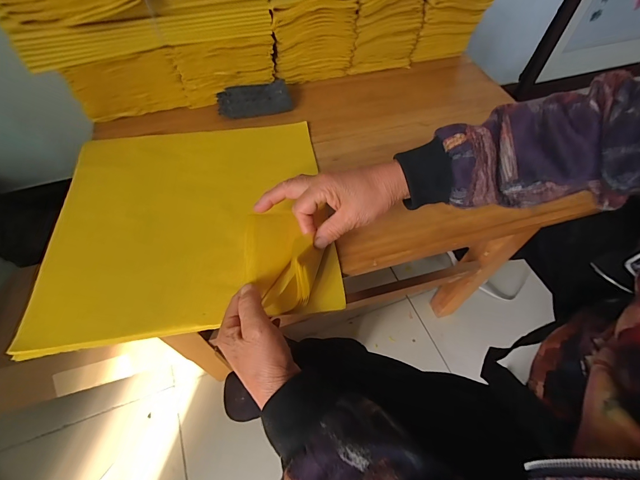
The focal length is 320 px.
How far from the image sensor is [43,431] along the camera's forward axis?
0.665m

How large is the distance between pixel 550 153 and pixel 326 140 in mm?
286

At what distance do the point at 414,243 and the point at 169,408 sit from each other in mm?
651

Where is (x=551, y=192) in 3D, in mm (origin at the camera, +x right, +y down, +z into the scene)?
(223, -46, 308)

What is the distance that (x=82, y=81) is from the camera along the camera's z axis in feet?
1.418

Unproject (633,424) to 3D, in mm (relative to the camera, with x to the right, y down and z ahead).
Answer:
(174, 103, 178)

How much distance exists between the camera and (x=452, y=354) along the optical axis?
76.7cm

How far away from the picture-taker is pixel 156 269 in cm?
35.4

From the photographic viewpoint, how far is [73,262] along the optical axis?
0.354m

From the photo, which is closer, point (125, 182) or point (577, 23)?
point (125, 182)

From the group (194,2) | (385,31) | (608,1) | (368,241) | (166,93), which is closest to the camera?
(368,241)

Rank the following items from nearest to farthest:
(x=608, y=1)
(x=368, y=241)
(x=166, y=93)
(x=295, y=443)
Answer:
(x=295, y=443)
(x=368, y=241)
(x=166, y=93)
(x=608, y=1)

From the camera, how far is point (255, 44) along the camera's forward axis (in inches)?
18.66

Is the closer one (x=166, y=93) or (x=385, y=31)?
(x=166, y=93)

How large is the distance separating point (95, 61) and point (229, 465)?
731 mm

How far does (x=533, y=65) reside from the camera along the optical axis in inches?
48.34

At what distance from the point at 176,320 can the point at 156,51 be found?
1.210ft

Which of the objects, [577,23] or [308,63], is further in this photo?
[577,23]

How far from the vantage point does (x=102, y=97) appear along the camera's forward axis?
45.6 cm

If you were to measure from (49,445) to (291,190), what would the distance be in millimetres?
768

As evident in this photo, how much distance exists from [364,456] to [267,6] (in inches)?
21.30

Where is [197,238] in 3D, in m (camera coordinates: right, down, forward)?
(-0.144, -0.002, 0.376)

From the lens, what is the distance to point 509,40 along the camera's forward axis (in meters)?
1.116
